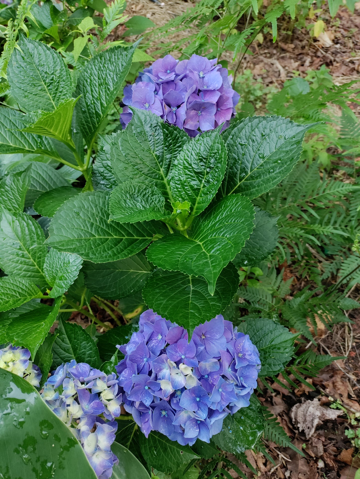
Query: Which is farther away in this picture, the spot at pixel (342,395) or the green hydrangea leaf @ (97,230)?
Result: the spot at pixel (342,395)
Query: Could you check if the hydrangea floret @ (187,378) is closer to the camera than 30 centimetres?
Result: no
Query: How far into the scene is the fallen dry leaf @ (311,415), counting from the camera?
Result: 65.3 centimetres
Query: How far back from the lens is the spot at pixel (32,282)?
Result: 45.7 centimetres
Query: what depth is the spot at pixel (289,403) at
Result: 68.0 centimetres
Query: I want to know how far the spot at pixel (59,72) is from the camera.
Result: 46.1 centimetres
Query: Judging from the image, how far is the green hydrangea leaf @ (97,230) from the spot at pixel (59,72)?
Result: 21.0 centimetres
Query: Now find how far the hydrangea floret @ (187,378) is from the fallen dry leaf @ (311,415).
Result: 37.5 centimetres
